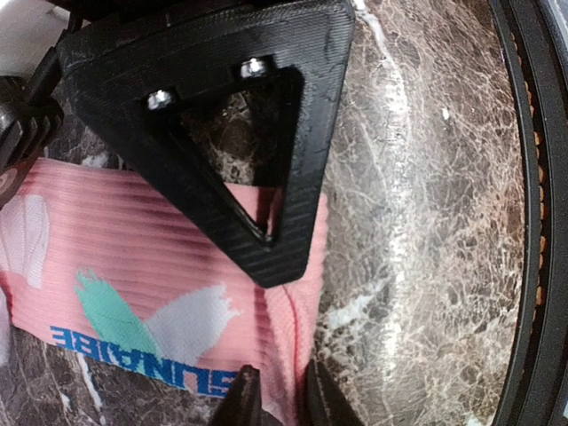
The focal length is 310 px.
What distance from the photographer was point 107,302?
0.340 ft

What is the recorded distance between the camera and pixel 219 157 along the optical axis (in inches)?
4.51

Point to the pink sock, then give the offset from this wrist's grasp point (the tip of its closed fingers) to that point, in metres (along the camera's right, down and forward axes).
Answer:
(160, 257), offset (-0.045, -0.038, 0.013)

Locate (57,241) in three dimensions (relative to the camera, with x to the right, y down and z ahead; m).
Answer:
(-0.090, 0.011, 0.103)

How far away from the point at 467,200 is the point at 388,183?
0.036 metres

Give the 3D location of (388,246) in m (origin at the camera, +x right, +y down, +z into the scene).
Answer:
(0.042, 0.012, 0.108)

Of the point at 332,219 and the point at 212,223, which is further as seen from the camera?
the point at 332,219

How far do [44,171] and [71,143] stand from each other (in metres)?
0.022

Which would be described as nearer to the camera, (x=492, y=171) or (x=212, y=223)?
(x=212, y=223)

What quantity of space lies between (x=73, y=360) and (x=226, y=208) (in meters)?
0.118

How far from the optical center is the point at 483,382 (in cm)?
10.1

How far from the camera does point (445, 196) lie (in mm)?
108

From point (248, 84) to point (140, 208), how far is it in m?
0.068

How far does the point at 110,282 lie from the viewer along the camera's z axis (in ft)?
0.342

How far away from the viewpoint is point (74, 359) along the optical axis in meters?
0.114

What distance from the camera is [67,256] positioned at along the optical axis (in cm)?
10.3

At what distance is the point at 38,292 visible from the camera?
0.101 meters
